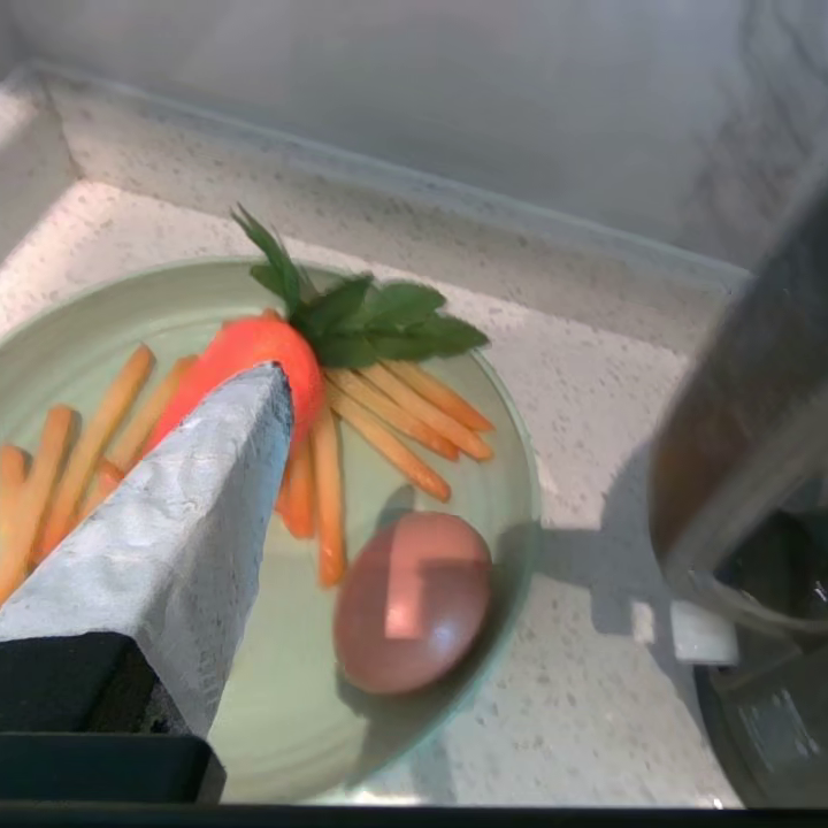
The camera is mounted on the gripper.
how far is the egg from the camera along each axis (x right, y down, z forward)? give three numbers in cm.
[-2.9, 4.9, 22.5]
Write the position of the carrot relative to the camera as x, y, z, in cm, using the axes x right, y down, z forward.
[-4.5, -0.2, 28.9]
